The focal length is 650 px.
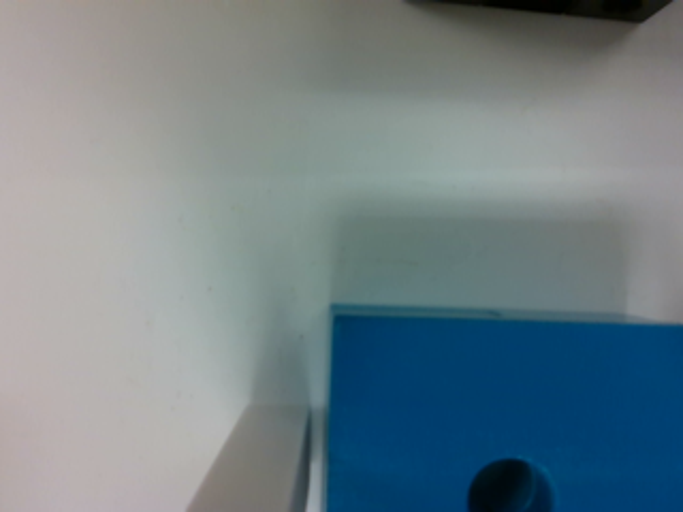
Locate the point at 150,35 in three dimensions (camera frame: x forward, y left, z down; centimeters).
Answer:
(15.1, 4.4, -5.0)

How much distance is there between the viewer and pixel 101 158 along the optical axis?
0.151 meters

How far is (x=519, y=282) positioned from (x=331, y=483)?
0.214 feet

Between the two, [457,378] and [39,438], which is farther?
[39,438]

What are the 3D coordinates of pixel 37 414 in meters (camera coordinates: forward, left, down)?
(0.151, 0.070, 0.037)

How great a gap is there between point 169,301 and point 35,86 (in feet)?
0.189

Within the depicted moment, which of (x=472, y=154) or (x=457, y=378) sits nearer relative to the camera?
(x=457, y=378)

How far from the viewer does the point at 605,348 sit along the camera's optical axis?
12.6 centimetres

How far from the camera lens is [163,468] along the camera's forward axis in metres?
0.153

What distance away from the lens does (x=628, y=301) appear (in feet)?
0.513

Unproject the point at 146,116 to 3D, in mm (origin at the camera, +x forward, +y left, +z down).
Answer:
(151, 45, -32)

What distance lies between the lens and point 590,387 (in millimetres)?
126

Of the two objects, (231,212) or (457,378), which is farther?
(231,212)

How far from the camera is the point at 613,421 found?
0.126m

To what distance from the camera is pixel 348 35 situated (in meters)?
0.153

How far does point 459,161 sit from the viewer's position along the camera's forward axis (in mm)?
154

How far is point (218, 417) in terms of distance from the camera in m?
0.153

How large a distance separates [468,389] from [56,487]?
98mm

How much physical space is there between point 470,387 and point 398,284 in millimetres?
36

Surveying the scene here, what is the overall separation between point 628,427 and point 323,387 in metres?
0.065

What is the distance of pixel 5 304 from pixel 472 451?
0.354ft
